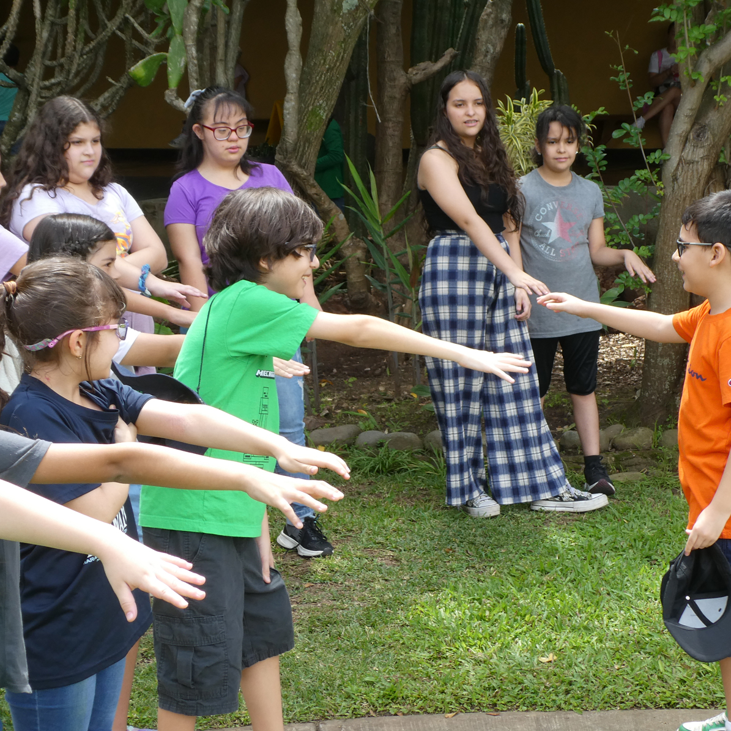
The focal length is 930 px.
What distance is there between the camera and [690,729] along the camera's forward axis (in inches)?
96.9

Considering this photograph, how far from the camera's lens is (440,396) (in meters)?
3.96

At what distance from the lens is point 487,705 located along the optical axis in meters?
2.64

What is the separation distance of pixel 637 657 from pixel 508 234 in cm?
189

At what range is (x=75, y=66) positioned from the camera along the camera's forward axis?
5244 millimetres

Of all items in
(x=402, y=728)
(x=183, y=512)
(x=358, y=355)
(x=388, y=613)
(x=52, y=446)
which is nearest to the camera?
(x=52, y=446)

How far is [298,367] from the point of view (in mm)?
2211

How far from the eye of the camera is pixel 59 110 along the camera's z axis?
3.15 metres

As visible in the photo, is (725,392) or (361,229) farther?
(361,229)

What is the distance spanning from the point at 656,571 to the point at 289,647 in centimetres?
166

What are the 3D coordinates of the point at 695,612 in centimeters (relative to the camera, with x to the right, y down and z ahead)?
(80, 60, 227)

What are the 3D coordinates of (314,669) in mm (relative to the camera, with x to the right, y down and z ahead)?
(-155, 919, 2828)

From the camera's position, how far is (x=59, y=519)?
1.27m

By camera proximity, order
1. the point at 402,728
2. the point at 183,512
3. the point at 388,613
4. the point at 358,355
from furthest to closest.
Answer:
1. the point at 358,355
2. the point at 388,613
3. the point at 402,728
4. the point at 183,512

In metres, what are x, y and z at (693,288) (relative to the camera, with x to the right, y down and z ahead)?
(0.84, -0.20, 2.37)

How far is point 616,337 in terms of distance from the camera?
6.33 m

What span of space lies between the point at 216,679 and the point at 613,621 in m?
1.51

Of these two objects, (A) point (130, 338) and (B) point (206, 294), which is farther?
(B) point (206, 294)

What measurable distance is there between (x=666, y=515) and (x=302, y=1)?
6.57m

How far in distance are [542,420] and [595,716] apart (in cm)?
160

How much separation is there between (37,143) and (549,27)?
7.16m

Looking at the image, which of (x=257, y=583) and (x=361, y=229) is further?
(x=361, y=229)

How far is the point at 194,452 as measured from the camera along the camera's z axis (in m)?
2.13
